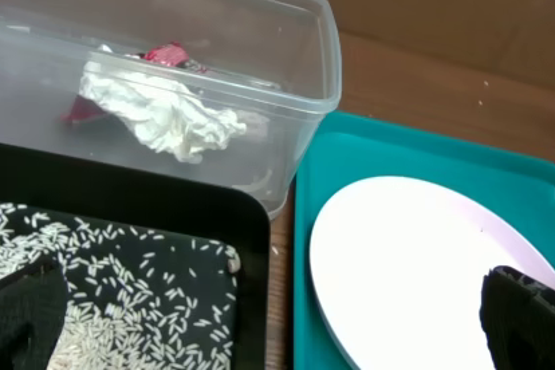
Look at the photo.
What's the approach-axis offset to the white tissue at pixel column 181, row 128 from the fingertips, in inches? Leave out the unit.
6.9

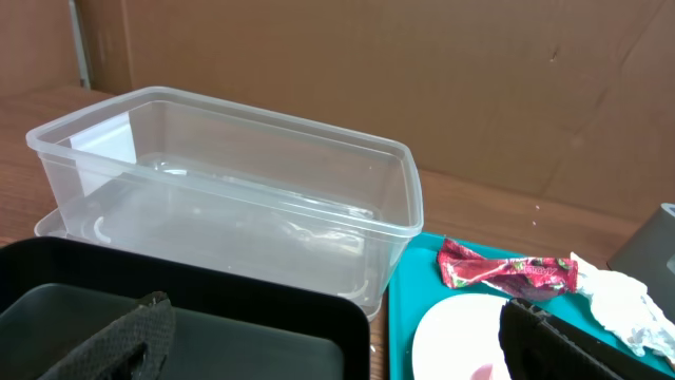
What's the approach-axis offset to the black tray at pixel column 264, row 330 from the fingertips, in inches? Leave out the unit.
4.9

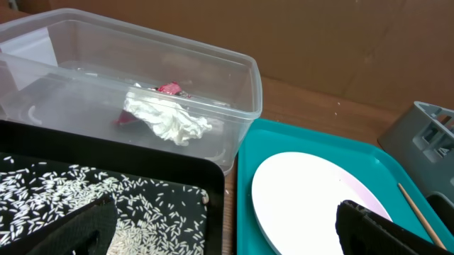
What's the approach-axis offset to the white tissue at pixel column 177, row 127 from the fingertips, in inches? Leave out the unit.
6.9

